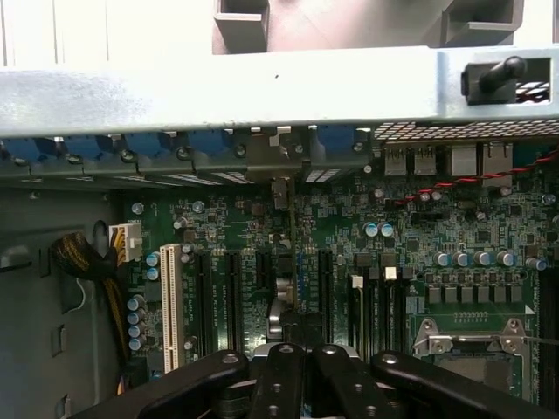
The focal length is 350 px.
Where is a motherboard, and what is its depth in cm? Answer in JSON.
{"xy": [430, 277], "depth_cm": 22.5}
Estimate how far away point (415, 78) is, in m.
0.078
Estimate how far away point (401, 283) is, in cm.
21.7
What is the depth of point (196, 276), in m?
0.231
